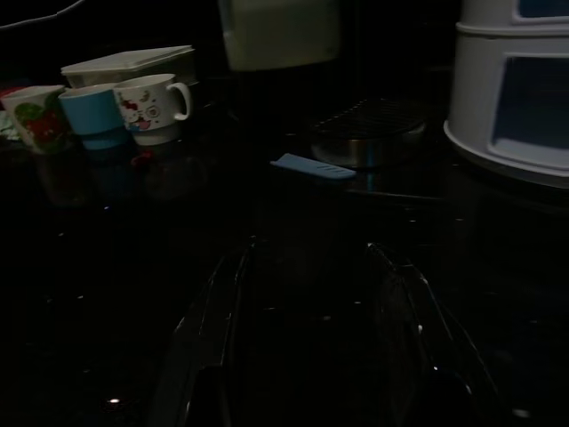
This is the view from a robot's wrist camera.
The real-world distance between point [324, 140] and point [104, 161] is approximately 28.1 centimetres.
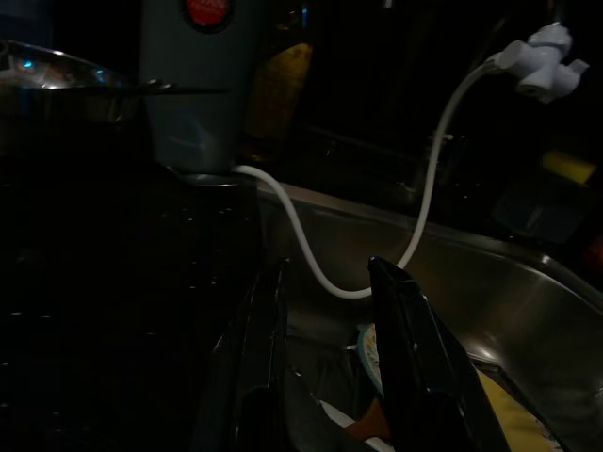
The real-world distance between point [520, 377] and point [301, 342] is approximately 35.1 centimetres.
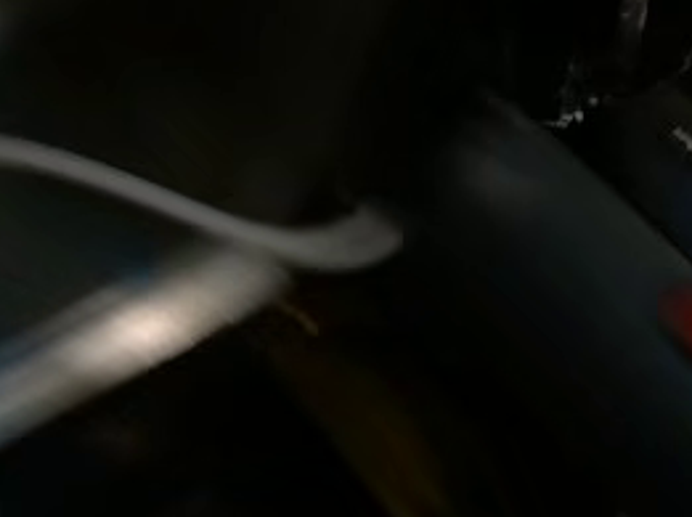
The real-world distance between point [277, 375] and point [38, 33] is approximately 21.1 centimetres.
